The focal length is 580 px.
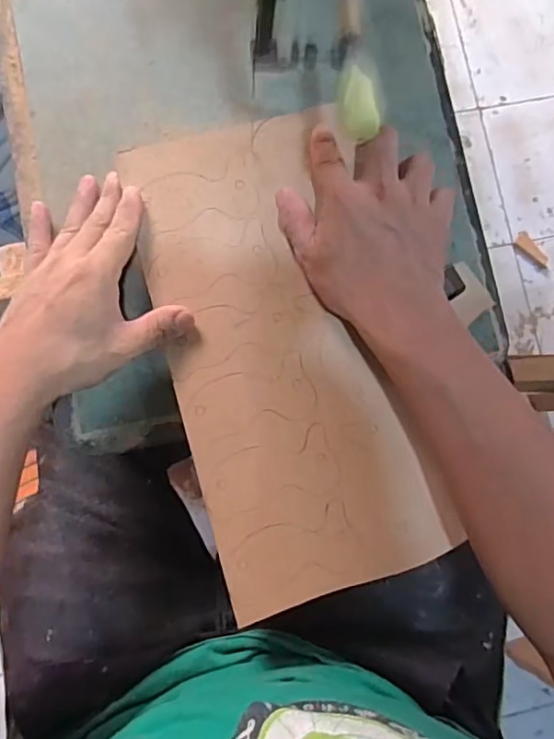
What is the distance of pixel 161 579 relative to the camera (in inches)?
20.08

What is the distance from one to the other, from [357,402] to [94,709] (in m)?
0.310

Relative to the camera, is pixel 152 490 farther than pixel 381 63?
Yes

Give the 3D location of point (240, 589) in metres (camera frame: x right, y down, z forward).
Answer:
(-0.026, 0.156, 0.413)

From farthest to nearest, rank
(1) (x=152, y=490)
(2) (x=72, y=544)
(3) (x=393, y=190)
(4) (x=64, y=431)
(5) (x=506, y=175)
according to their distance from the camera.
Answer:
(5) (x=506, y=175)
(1) (x=152, y=490)
(2) (x=72, y=544)
(4) (x=64, y=431)
(3) (x=393, y=190)

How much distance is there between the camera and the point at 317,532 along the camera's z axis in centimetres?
42.2

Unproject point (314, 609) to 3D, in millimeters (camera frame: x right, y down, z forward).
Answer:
(30, 196, 473)

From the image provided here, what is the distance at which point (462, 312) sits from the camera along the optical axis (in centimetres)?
45.1

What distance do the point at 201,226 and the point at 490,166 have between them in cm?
97.8

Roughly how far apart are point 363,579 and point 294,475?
0.089m

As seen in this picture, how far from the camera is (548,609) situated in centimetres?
33.2

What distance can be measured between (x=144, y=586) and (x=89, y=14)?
0.483 meters

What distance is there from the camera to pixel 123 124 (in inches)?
18.35

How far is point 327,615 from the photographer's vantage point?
1.552 feet

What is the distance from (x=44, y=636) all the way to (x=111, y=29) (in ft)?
1.667

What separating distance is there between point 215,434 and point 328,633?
0.194 meters

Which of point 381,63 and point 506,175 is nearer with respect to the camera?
point 381,63

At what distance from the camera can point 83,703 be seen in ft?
1.462

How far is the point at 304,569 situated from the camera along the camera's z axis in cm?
41.7

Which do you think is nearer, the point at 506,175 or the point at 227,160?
the point at 227,160

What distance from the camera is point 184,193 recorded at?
0.441 metres

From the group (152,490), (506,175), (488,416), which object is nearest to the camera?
(488,416)

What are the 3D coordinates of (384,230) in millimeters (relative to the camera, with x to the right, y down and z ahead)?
(73, -95, 395)
